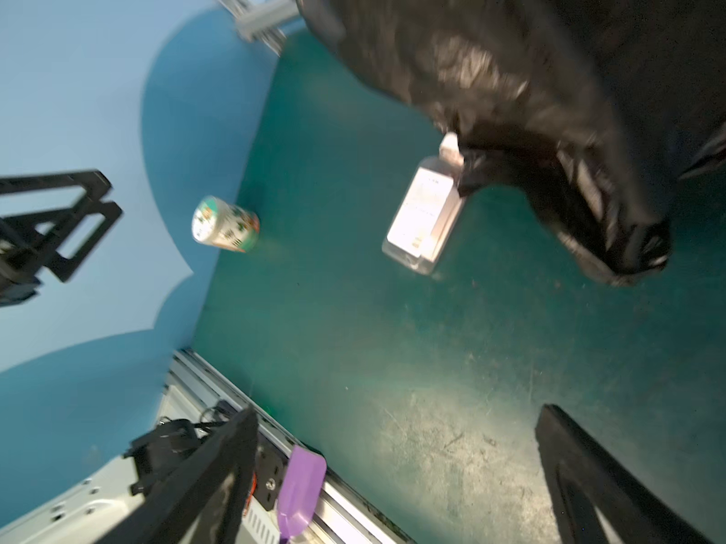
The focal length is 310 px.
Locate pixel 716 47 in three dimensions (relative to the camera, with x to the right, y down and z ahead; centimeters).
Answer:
(13.1, -7.8, 9.8)

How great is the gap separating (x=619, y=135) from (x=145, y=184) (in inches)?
28.82

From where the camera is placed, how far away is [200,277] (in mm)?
721

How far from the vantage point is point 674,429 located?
22.8cm

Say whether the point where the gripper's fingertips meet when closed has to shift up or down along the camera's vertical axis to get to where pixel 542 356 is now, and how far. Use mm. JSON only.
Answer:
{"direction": "down", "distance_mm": 32}

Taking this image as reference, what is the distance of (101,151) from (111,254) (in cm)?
17.2

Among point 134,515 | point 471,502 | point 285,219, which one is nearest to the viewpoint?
point 134,515

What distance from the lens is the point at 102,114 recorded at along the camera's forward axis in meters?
0.55

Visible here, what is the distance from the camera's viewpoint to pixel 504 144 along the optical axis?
10.56 inches

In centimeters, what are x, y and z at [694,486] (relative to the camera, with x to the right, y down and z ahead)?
(24.7, 15.0, 21.8)

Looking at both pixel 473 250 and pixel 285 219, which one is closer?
pixel 473 250

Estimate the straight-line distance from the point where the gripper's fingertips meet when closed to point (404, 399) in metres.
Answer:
0.29

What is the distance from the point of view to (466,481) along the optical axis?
12.44 inches

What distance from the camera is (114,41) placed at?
21.32 inches

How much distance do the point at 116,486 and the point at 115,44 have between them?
0.63 m

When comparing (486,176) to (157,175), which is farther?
(157,175)

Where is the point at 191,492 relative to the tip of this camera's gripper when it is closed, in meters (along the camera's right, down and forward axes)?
(-0.045, 0.002, -0.022)

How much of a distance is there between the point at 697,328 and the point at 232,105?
82.7cm

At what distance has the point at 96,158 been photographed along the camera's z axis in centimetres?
56.2

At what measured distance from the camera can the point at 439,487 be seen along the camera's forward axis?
33.3cm

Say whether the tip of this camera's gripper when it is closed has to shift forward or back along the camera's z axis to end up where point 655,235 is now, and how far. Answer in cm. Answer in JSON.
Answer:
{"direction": "forward", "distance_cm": 8.5}

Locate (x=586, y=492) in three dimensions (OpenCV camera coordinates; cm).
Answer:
(5.1, 4.7, 6.8)

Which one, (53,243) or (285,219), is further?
(285,219)

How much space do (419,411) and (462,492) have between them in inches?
3.20

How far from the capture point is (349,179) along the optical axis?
19.48 inches

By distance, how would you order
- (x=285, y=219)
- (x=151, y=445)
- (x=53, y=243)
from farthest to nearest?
(x=285, y=219), (x=151, y=445), (x=53, y=243)

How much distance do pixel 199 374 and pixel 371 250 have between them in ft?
1.47
